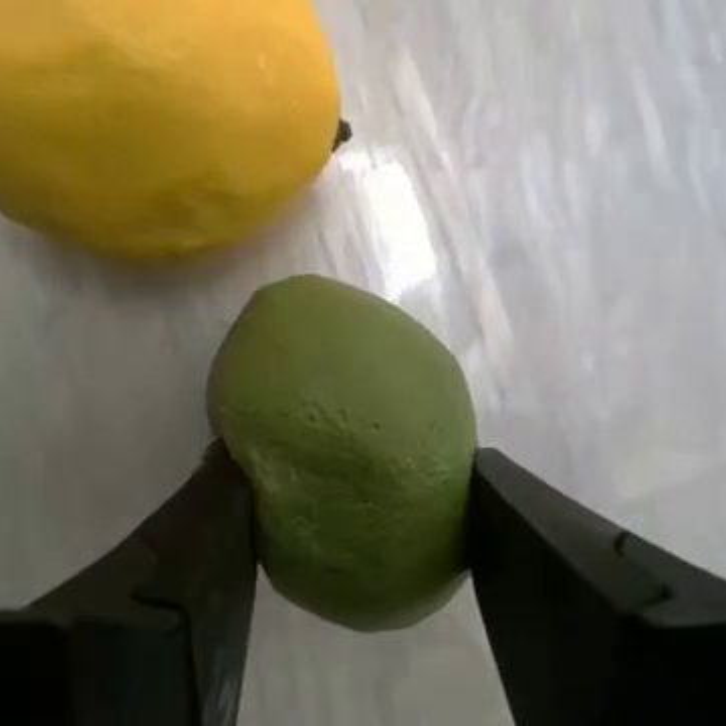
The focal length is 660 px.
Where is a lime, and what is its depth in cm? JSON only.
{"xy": [343, 446], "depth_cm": 9.0}
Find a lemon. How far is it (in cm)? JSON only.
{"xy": [126, 117], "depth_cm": 9.0}
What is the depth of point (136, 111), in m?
0.090
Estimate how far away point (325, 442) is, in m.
0.091
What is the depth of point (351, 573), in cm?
9.3
